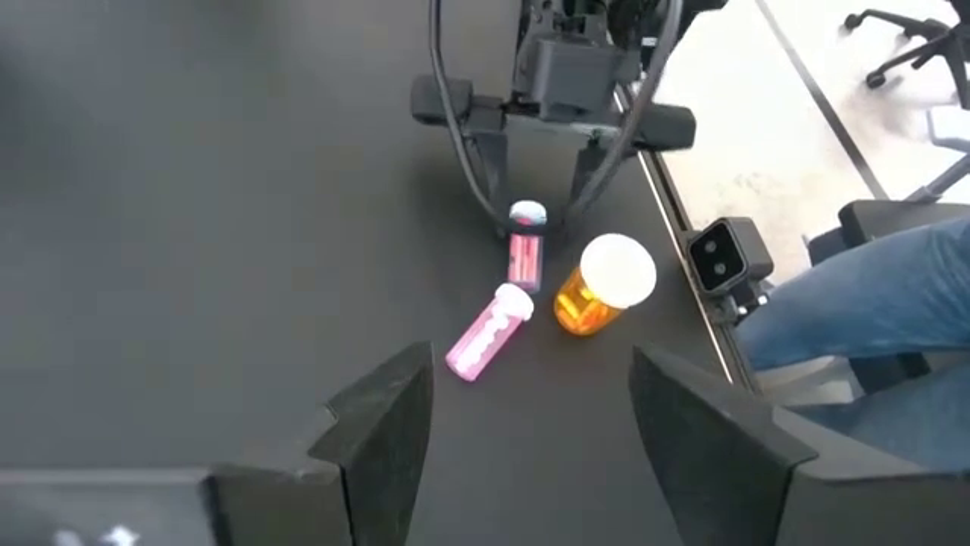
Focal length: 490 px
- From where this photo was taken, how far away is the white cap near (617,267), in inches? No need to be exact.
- Approximately 11 inches.
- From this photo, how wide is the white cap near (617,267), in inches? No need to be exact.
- 2 inches
